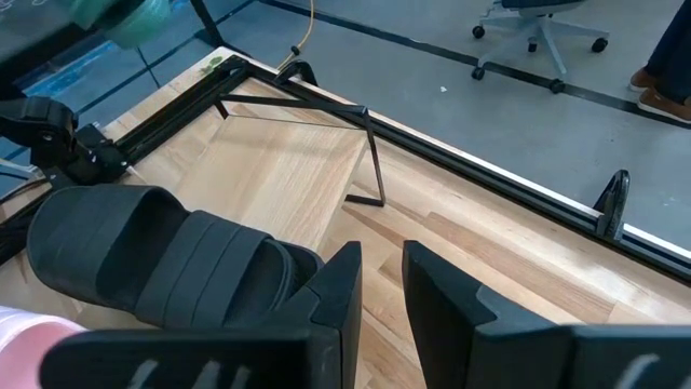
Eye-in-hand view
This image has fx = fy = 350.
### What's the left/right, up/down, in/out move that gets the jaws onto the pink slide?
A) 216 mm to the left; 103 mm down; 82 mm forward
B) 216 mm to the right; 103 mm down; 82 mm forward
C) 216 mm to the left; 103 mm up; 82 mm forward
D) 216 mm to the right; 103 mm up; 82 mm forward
A)

